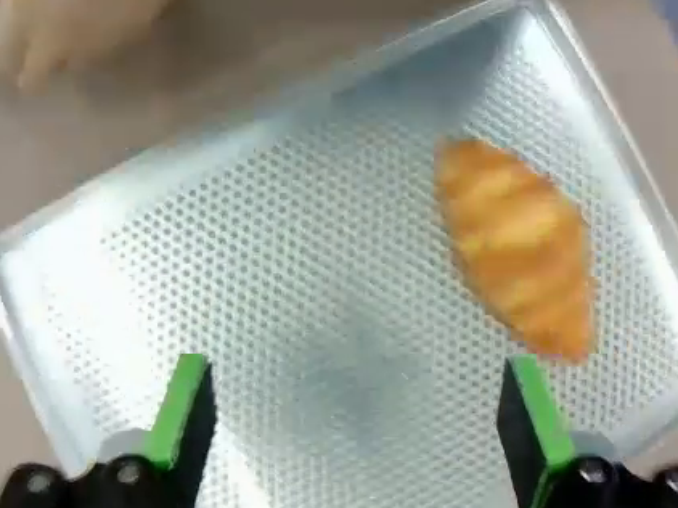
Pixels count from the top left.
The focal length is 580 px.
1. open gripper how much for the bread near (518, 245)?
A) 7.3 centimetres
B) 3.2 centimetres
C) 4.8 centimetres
A) 7.3 centimetres
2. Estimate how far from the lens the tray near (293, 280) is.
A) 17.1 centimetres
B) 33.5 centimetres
B) 33.5 centimetres
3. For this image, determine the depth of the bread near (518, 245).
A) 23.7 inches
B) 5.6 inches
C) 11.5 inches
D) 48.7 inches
C) 11.5 inches
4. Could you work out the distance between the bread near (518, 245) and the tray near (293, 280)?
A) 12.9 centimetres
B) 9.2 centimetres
A) 12.9 centimetres
